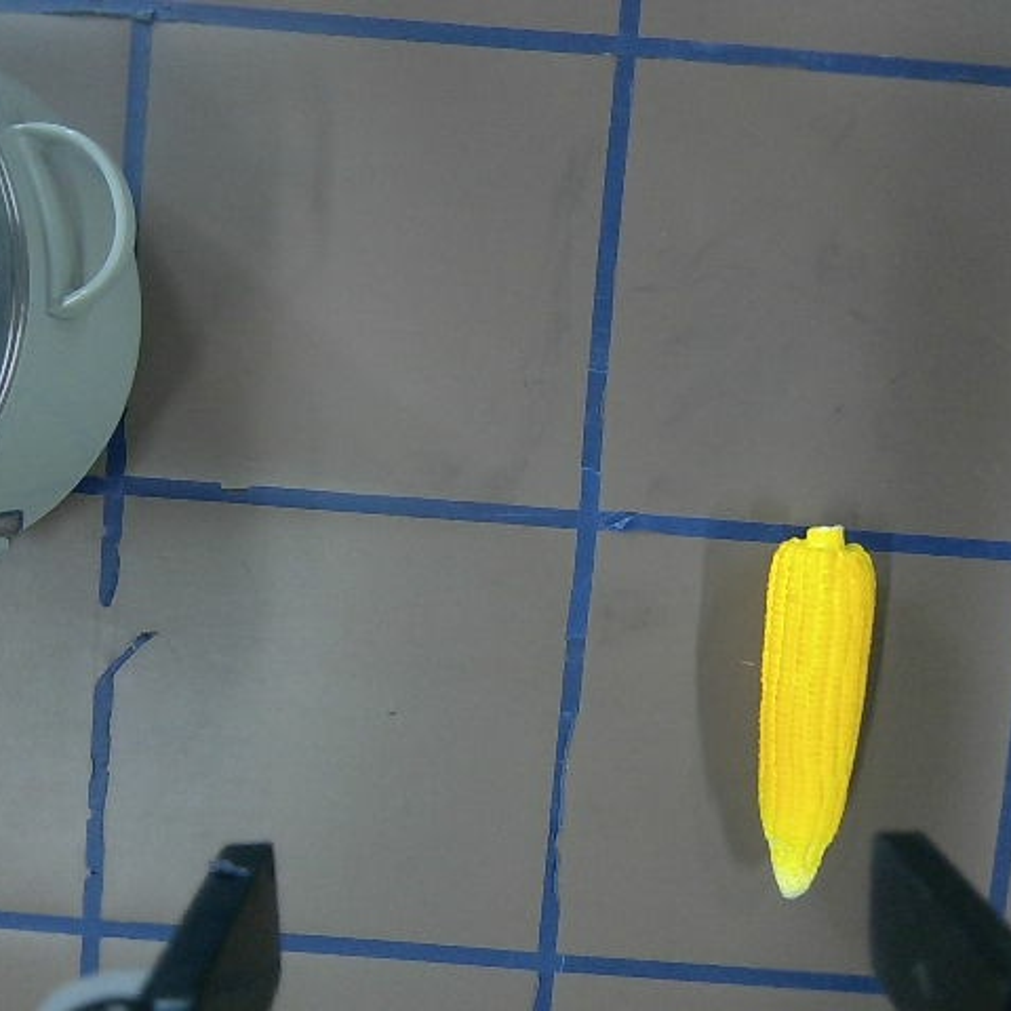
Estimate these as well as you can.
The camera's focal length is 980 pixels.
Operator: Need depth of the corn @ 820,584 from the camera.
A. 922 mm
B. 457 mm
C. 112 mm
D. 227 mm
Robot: B
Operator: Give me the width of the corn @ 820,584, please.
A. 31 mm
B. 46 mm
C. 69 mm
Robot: B
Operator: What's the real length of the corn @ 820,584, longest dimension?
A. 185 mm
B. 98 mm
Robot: A
